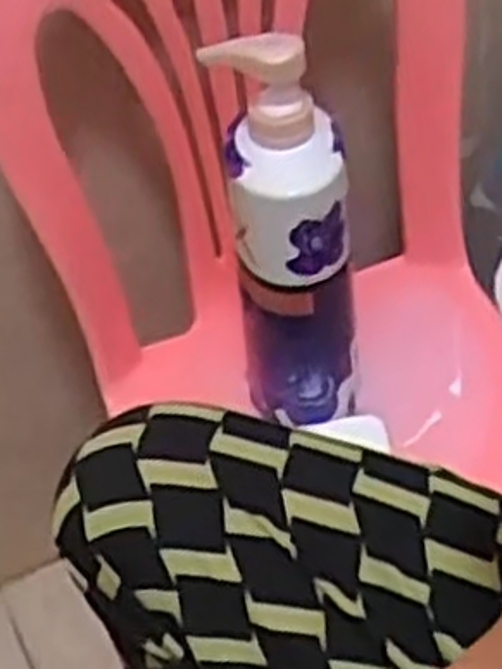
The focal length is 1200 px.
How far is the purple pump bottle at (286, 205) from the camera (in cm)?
71.9
